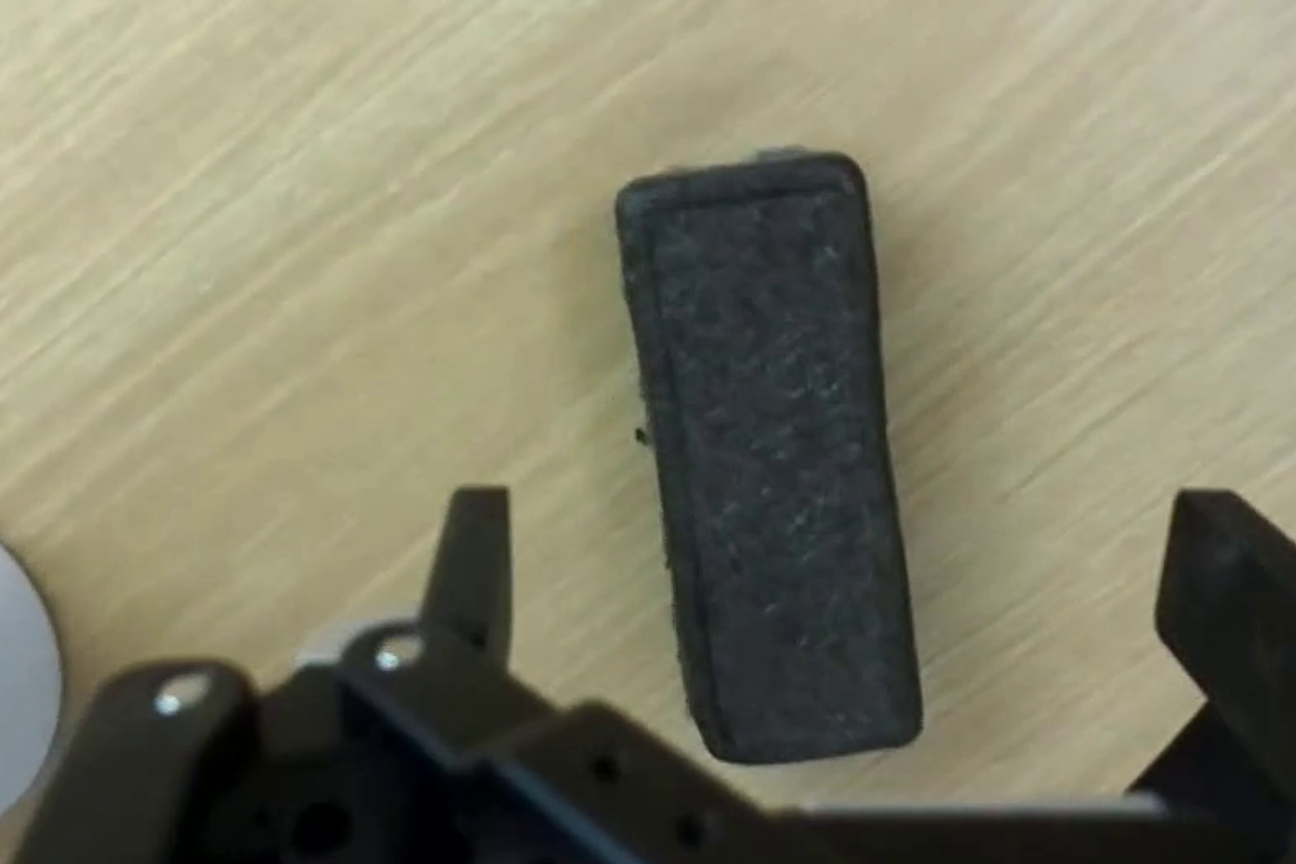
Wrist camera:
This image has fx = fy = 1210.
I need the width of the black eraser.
Approximately 4.6 cm
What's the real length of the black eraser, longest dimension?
Approximately 12.4 cm
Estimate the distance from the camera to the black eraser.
Approximately 23.7 cm
